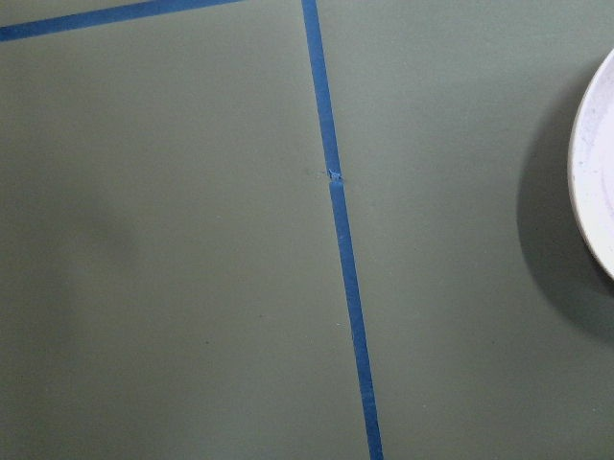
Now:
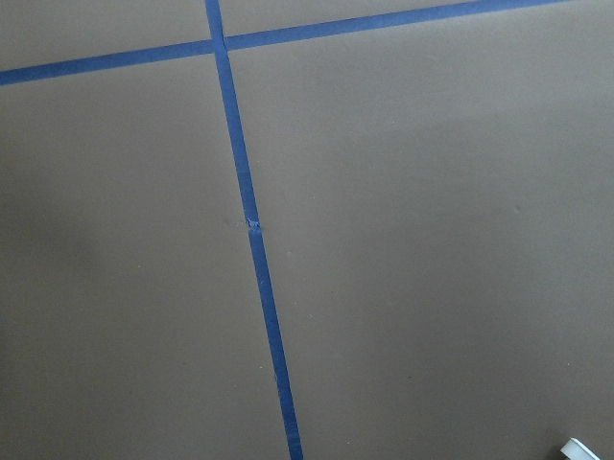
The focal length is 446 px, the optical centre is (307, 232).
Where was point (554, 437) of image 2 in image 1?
out of view
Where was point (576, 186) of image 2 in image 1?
out of view
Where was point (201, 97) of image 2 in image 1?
[285, 39]
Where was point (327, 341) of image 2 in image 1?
[407, 301]
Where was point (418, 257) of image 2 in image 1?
[510, 215]
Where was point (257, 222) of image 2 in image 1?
[339, 174]
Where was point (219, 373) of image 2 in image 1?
[295, 328]
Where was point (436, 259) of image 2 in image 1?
[528, 218]
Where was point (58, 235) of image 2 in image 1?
[138, 182]
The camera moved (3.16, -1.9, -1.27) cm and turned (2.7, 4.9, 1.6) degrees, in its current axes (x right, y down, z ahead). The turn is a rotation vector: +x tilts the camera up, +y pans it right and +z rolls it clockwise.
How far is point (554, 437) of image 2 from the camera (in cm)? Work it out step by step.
Match in image 1: out of view, so can't triangulate
Estimated depth ≈ 36.1 cm
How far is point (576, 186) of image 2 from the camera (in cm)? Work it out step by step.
Match in image 1: out of view, so can't triangulate
Estimated depth ≈ 35.3 cm
